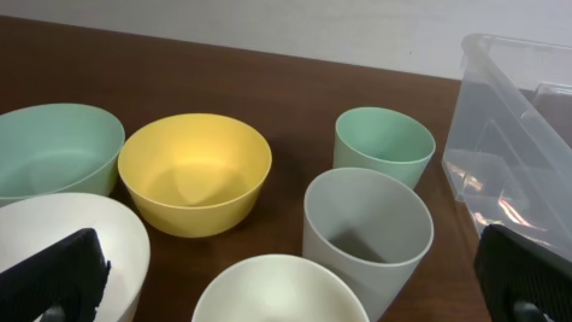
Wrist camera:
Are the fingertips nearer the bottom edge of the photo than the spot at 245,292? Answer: No.
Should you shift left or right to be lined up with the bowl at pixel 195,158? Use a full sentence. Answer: The bowl at pixel 195,158 is positioned to the gripper's left.
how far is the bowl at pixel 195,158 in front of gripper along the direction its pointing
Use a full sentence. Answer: Ignoring sideways offset, the bowl at pixel 195,158 is ahead of the fingertips along the gripper's pointing direction by 24.0 centimetres.
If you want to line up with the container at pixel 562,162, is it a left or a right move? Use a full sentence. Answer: To grasp the container at pixel 562,162, the jaws have to slide right.
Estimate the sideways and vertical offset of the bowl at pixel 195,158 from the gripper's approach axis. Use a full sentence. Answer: It's 9.4 centimetres to the left and 13.2 centimetres down in the gripper's frame.
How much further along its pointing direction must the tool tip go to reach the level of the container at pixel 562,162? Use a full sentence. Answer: Depth-wise, along the approach, the container at pixel 562,162 lies in front of the fingers by 10.6 centimetres.
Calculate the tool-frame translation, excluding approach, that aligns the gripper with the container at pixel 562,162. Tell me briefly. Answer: Go 14.5 centimetres to the right and 4.6 centimetres down.
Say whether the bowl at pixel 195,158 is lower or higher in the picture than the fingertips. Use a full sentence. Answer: In the picture, the bowl at pixel 195,158 appears higher than the fingertips.
